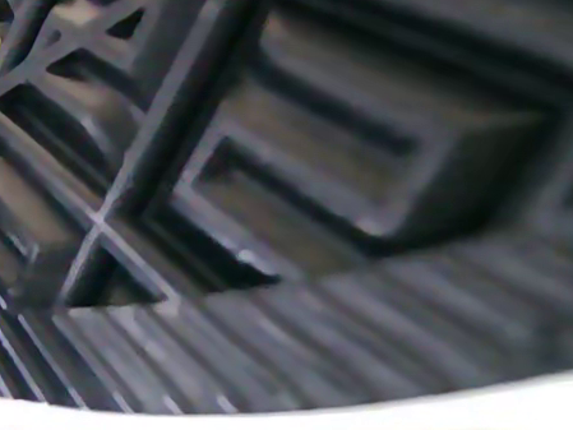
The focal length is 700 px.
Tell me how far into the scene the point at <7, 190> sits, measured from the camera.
about 8.2 cm

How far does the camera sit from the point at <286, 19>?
about 7.2 cm

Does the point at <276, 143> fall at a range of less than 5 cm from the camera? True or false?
false

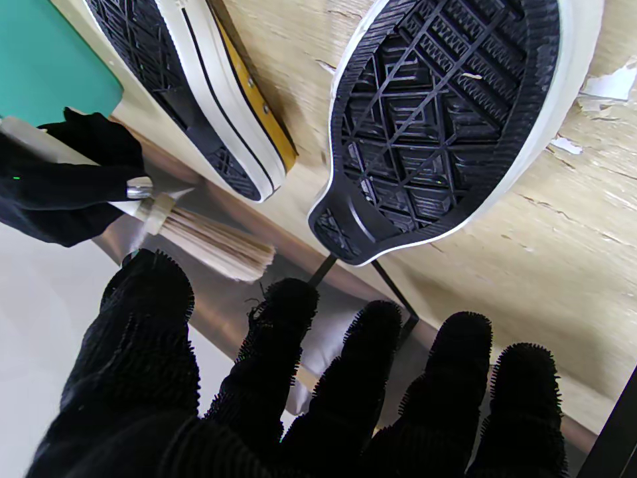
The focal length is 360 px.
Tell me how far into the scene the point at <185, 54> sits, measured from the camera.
about 22.1 cm

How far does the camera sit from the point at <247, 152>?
about 28.4 cm

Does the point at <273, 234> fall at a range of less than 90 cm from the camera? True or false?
true

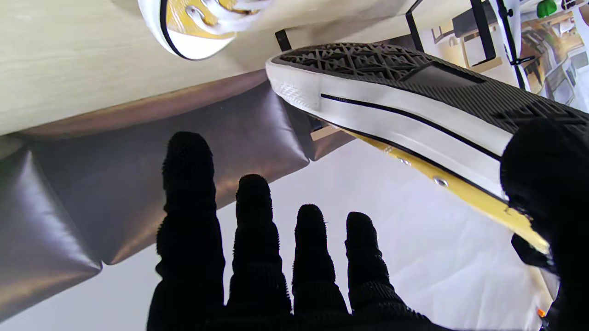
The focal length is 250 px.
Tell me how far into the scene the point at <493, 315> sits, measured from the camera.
about 81.6 cm

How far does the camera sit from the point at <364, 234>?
about 11.1 cm

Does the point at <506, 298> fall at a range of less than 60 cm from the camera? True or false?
false

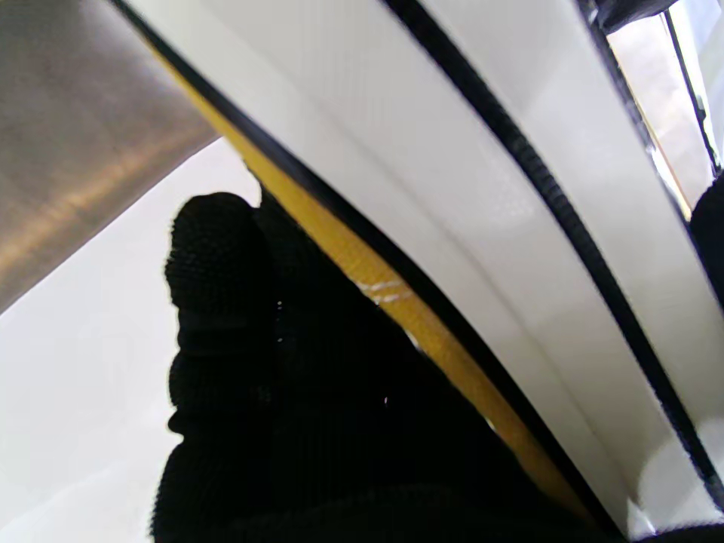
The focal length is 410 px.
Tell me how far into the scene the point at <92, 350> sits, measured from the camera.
about 41.0 cm

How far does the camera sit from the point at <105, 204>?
about 41.6 cm

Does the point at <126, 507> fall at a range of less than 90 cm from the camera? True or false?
true

